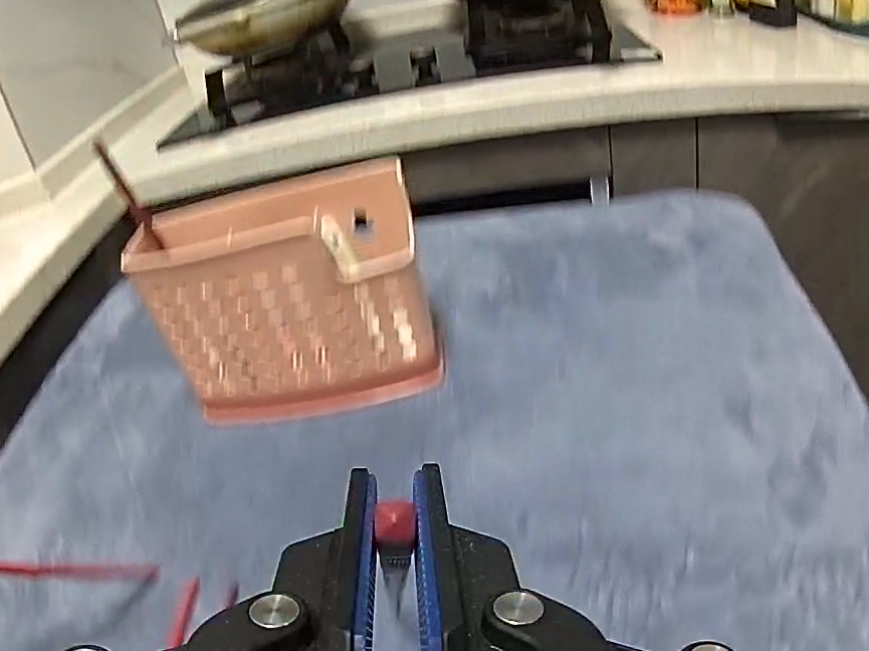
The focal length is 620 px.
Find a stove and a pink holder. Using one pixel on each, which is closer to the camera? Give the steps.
Stove: at (490, 43), depth ≈ 89.5 cm
Pink holder: at (283, 292), depth ≈ 38.3 cm
Depths: 38.3 < 89.5
Closer: pink holder
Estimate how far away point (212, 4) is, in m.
0.903
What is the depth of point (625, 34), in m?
0.840
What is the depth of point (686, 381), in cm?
38.3
